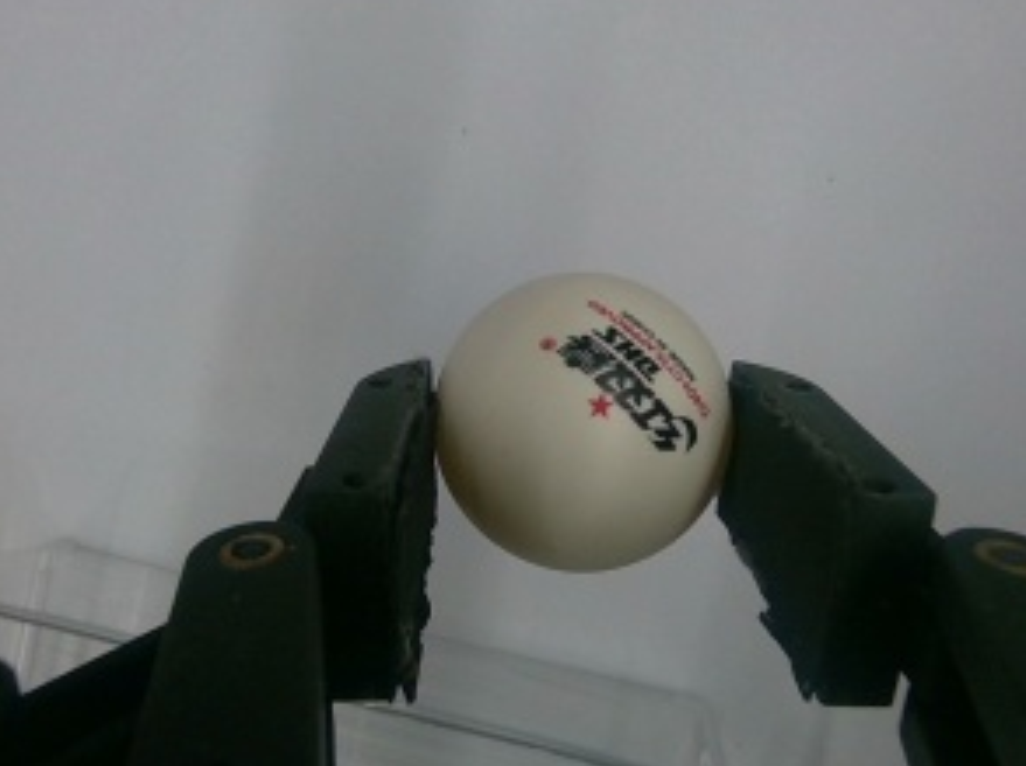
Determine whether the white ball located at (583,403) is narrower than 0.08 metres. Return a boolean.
true

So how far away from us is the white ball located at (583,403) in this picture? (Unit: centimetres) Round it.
Maybe 8 centimetres.

